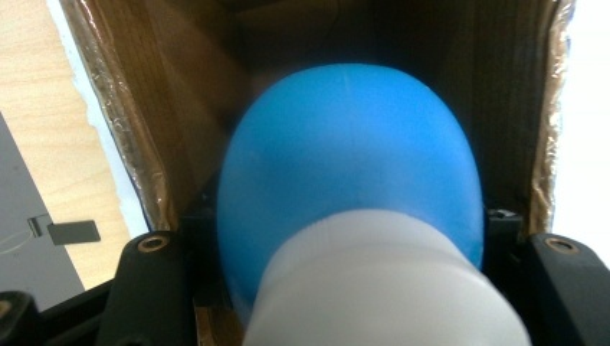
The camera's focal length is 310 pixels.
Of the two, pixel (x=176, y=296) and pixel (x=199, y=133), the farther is pixel (x=199, y=133).
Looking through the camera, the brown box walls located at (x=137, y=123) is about 7.3 centimetres away.
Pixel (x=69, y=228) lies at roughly 28.7 centimetres from the camera.
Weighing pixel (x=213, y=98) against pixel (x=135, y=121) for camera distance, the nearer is pixel (x=135, y=121).
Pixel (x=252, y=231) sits 7.4 centimetres from the camera.
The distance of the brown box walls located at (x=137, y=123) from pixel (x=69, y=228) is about 28.6 centimetres.
